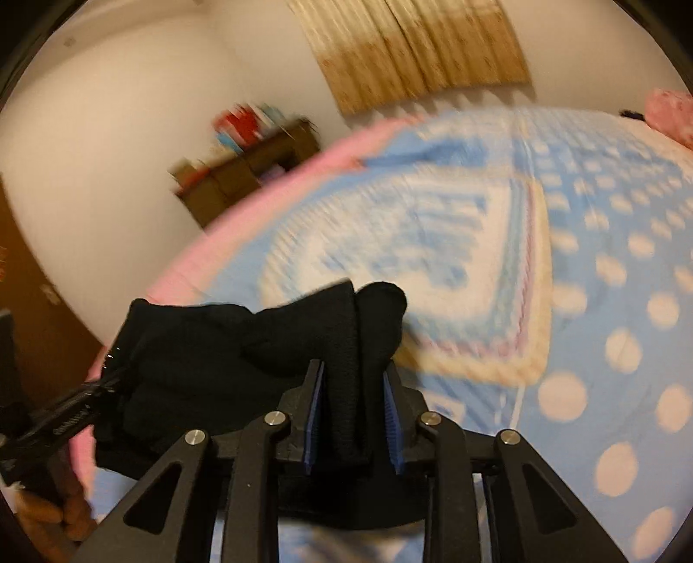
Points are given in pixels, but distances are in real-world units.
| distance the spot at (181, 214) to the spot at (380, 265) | 2168 millimeters |
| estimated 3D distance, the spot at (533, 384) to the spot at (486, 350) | 36 millimeters |
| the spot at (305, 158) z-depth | 2038 millimeters |
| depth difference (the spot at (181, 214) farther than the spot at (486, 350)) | 1628 millimeters |
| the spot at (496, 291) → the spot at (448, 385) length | 75 millimeters |
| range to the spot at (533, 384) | 107 millimeters |
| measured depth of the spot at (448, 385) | 130 millimeters |
